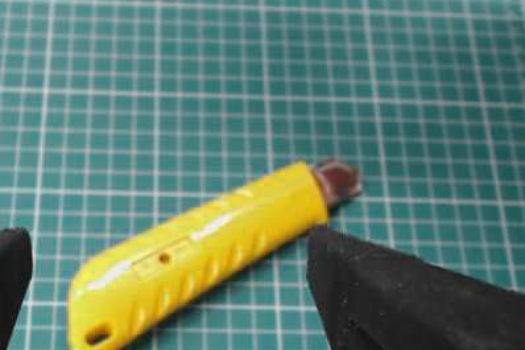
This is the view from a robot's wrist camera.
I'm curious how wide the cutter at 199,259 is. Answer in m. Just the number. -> 0.030
